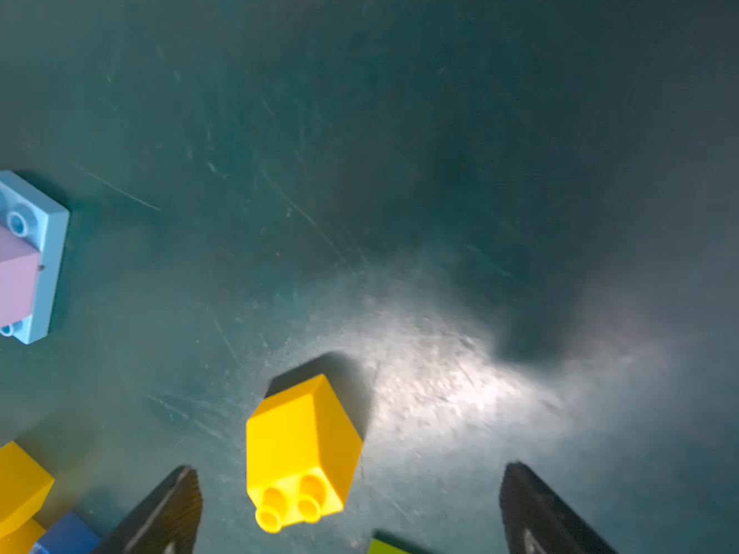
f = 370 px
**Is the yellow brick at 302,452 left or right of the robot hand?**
left

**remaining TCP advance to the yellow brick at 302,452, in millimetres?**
21

